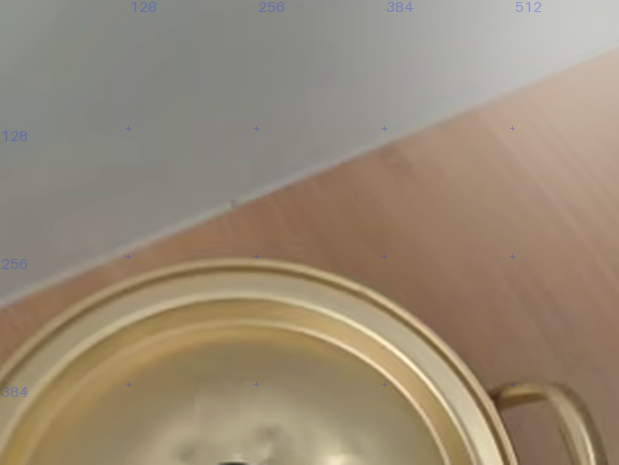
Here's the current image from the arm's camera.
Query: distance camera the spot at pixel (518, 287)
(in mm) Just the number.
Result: 368
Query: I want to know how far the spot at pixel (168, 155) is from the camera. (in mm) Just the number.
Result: 331
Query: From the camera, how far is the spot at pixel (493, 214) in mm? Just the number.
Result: 385
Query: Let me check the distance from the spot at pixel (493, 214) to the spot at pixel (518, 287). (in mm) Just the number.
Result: 36
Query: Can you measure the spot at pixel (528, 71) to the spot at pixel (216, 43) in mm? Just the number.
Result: 177
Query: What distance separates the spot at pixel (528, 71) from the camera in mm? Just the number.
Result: 414
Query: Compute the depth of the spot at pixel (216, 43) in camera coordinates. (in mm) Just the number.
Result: 295
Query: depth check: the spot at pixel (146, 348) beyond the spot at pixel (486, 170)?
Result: No.
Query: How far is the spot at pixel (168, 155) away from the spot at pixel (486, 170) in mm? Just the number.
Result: 146
